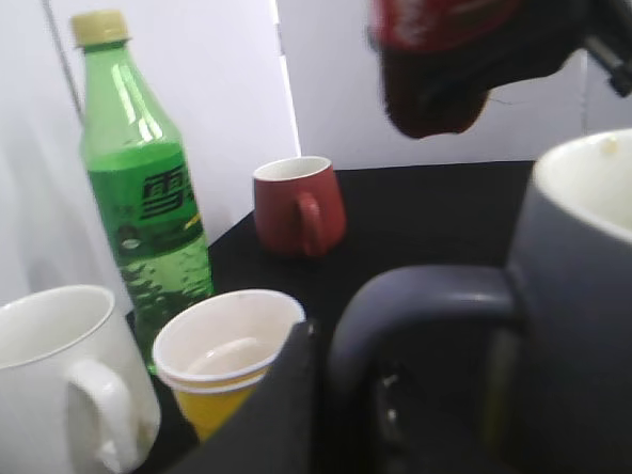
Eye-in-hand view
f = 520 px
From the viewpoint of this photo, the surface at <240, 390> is 234 millimetres away.
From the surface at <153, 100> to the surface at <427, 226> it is 309 millimetres.
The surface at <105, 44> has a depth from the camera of 302 millimetres.
